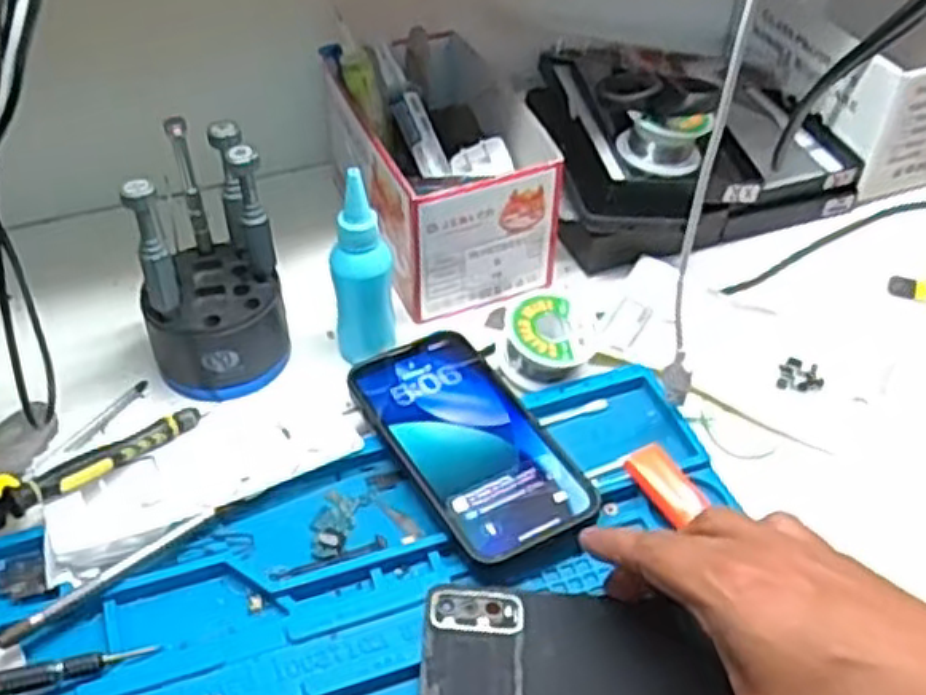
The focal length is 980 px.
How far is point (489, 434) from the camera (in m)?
0.505
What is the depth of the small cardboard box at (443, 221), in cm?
63.4
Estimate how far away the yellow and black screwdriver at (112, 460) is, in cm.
51.3
